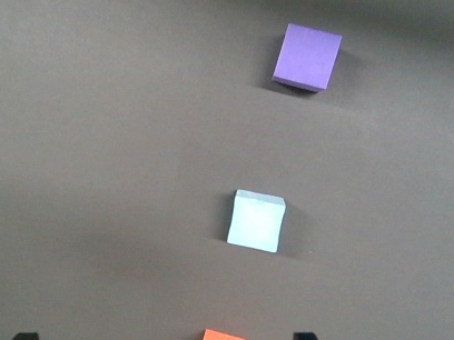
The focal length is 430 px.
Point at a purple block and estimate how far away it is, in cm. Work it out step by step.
Location: (308, 52)
Endpoints: (299, 86), (315, 30)
Size in the image = sqrt((315 - 299)^2 + (86 - 30)^2) = 58 px
Actual size: about 6.5 cm
Distance from the camera = focal length * actual size / size in the image = 430 * 6.5 / 58 = 48.2 cm
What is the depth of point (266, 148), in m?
0.569
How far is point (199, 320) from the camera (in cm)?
62.1
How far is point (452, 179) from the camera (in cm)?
53.9
